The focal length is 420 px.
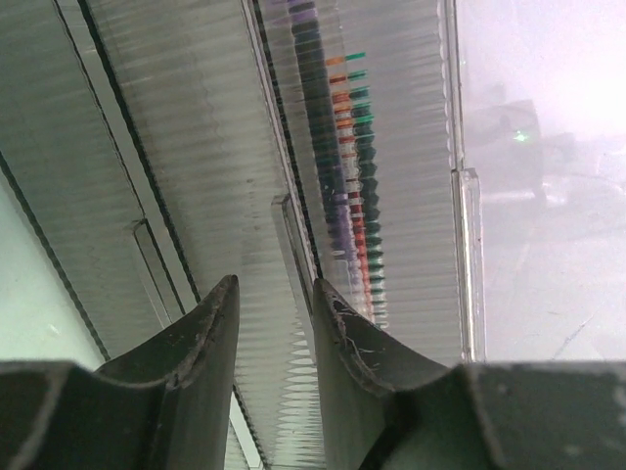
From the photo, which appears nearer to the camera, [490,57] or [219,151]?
[219,151]

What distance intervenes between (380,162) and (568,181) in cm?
22.3

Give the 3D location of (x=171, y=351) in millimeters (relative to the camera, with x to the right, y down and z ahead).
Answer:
(-28, 23, 81)

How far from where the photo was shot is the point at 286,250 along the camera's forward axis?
133 millimetres

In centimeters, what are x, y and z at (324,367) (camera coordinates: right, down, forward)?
(0.3, 3.4, 10.7)

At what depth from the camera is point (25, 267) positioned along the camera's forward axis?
14.8 cm

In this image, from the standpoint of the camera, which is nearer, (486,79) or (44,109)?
(44,109)

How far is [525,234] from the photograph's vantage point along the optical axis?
30.7 centimetres

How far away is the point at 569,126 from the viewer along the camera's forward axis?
27.7cm

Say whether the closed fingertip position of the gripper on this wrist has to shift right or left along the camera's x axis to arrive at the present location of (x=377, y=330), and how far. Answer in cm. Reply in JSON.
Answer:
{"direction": "right", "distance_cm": 2.7}

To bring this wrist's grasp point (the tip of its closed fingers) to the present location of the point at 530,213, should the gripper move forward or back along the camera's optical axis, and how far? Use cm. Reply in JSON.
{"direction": "forward", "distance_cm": 15.2}

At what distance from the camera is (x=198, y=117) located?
0.117 meters

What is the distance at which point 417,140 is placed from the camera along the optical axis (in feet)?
0.386

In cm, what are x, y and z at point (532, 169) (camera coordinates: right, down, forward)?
(14.6, -4.3, 29.1)

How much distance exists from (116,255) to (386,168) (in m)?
0.096

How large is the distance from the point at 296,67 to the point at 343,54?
12 mm

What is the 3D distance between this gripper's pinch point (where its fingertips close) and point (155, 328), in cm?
5.2

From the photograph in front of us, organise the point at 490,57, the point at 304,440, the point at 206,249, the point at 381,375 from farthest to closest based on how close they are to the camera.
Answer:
the point at 490,57, the point at 304,440, the point at 206,249, the point at 381,375

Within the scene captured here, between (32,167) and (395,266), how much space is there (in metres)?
0.125

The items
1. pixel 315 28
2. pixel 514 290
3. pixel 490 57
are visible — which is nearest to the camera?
pixel 315 28

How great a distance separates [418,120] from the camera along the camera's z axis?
0.376 ft

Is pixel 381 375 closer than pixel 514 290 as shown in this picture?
Yes

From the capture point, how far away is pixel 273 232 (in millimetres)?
131

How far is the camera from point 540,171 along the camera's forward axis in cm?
29.1

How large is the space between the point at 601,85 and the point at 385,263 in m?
0.218

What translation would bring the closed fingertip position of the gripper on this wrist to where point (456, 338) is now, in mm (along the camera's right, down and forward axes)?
(62, 18, 1)

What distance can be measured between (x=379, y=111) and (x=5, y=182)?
0.419 feet
